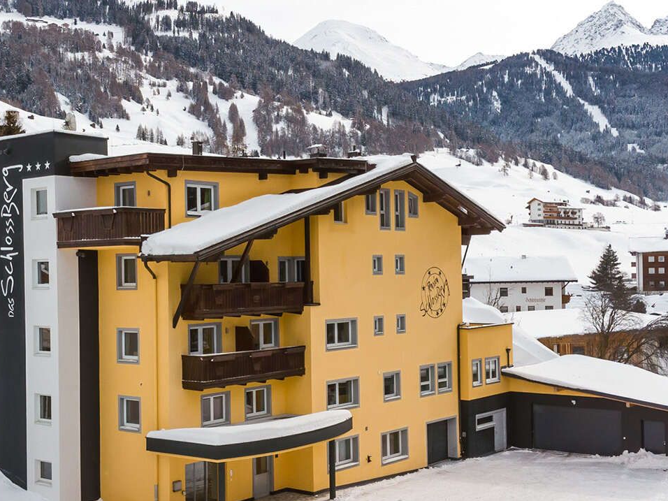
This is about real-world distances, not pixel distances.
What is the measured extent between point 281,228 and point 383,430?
7414 mm

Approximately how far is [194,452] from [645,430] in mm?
16484

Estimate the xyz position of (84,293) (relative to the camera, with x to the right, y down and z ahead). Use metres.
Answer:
(-6.92, 1.18, 23.53)

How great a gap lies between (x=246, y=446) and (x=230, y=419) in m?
2.42

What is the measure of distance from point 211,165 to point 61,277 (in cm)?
516

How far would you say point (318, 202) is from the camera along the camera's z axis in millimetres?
24340

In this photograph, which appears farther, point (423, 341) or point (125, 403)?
point (423, 341)

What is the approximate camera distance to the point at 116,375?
2358cm

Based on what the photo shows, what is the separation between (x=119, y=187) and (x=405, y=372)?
36.7ft

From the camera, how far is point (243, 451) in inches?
867

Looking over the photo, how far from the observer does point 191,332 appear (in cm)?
2359

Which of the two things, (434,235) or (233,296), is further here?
(434,235)

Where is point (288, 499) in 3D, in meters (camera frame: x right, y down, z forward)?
(-1.33, 7.16, 24.83)

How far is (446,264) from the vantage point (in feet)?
103

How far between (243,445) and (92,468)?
4.77m

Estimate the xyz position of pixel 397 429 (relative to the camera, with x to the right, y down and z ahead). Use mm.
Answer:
(2047, 5790, 28186)

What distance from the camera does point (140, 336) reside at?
907 inches

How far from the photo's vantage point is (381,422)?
90.2ft

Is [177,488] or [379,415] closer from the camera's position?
[177,488]

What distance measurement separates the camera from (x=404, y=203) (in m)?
29.3

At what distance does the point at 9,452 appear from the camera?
24842 mm
